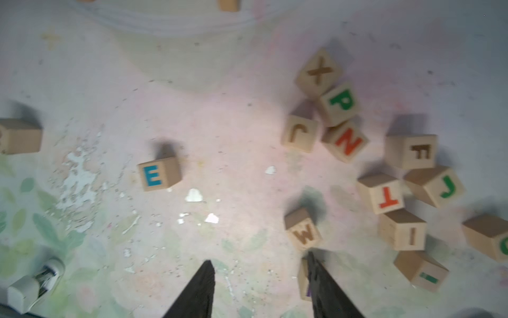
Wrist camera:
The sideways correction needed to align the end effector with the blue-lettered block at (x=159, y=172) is 0.11 meters to the left.
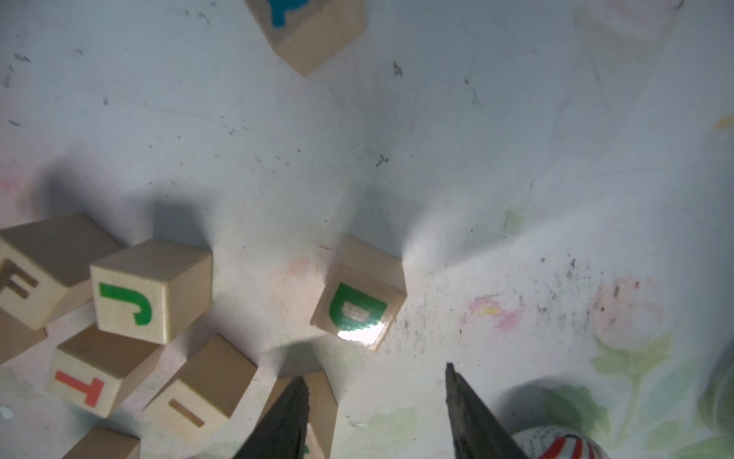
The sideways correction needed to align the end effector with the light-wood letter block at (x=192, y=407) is 0.08 meters to the left.
